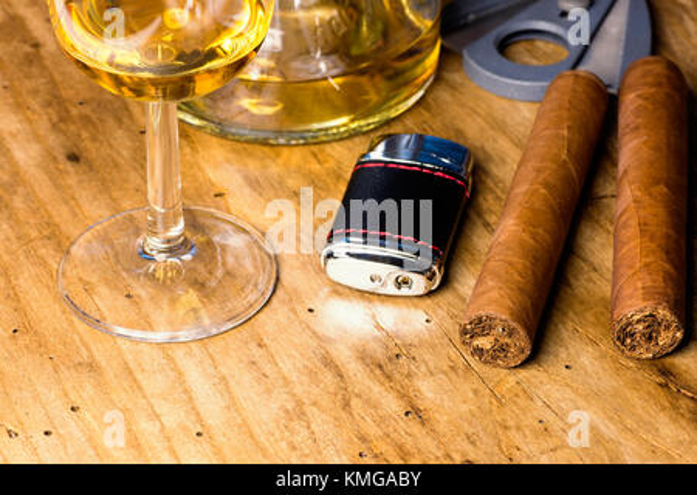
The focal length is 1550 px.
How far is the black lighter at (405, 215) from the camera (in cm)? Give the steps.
Edge pixels: (425, 134), (373, 293)
True size ≈ 5.2 cm
Size in pixels = √((425 - 373)² + (293 - 134)²) = 167 px
Depth = focal length · true size / size in pixels = 1550 · 5.2 / 167 = 48.3 cm
